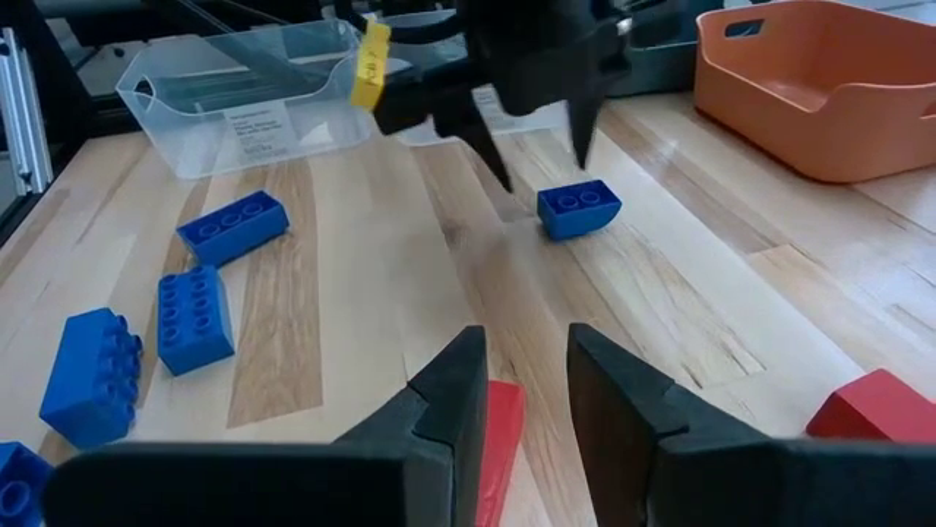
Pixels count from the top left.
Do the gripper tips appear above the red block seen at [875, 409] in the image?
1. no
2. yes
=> 2
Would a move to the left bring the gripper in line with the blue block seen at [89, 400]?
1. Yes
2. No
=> 1
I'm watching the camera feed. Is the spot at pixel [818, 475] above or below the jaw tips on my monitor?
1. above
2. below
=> 2
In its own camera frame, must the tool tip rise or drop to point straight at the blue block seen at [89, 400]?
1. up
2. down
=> 2
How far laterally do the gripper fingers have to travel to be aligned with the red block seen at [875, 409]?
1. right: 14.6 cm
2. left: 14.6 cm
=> 1
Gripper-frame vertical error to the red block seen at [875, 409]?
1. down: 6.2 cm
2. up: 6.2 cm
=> 1
